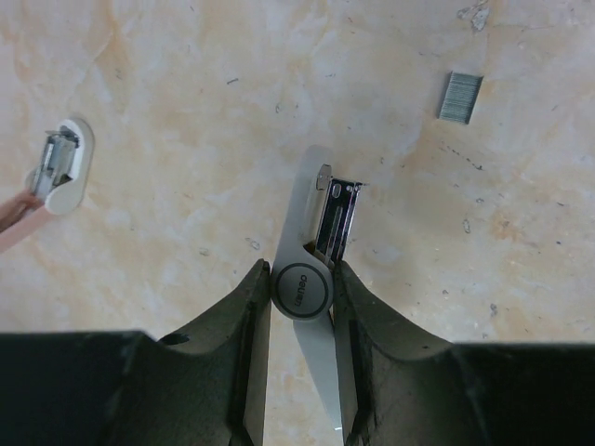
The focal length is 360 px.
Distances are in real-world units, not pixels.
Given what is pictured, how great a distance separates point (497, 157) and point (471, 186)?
0.62 inches

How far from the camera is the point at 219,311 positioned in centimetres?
9.3

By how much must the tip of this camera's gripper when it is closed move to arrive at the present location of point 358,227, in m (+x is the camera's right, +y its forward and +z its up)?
(0.028, 0.038, 0.017)

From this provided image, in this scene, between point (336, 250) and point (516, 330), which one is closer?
point (336, 250)

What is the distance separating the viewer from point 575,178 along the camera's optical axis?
14.5cm

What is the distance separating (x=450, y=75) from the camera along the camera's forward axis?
153 mm

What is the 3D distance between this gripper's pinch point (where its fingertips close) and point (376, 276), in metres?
0.057

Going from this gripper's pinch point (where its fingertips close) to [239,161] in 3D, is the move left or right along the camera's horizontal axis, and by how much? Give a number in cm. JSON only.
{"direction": "left", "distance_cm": 3.6}

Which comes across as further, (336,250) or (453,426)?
(336,250)

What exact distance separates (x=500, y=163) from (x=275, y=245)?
0.398 ft

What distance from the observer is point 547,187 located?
0.150 m

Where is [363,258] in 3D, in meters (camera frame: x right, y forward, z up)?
(0.032, 0.191, -0.018)

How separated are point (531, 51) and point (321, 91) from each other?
0.088m

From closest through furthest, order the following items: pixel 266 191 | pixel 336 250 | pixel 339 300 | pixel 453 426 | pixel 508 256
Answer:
pixel 453 426
pixel 339 300
pixel 336 250
pixel 508 256
pixel 266 191

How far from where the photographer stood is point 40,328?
0.341 metres

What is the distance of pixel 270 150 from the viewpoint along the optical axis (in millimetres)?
196

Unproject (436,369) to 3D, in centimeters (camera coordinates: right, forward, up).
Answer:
(1.5, 4.1, -1.6)

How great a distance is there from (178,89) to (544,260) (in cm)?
20.7

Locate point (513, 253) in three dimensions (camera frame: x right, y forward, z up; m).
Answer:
(0.095, 0.161, -0.013)

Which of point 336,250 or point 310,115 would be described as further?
point 310,115

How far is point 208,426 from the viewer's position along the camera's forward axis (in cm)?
6.2

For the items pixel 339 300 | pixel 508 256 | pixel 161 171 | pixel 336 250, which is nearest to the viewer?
pixel 339 300

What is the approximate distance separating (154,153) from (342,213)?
0.484ft

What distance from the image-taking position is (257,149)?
7.80 inches

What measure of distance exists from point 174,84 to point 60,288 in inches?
8.51

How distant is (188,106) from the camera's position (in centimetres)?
20.9

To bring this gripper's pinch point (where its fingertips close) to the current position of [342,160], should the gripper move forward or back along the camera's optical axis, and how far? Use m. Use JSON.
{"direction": "forward", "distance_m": 0.032}
